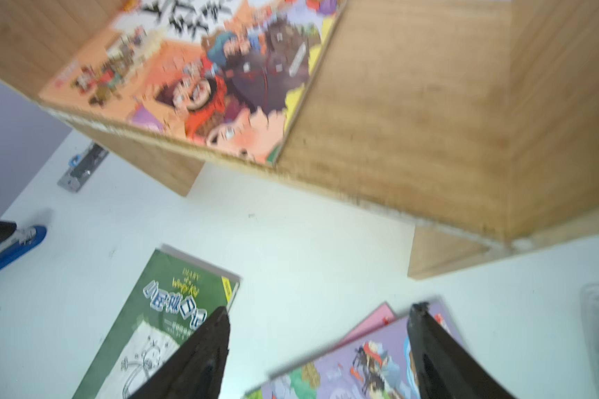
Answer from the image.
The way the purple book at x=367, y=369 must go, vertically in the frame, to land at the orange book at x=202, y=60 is up.
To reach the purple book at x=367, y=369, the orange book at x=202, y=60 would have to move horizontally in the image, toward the right.
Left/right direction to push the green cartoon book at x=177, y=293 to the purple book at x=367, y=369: right.
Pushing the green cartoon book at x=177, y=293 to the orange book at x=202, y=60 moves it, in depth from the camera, closer
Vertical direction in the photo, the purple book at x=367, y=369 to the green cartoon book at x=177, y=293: up.
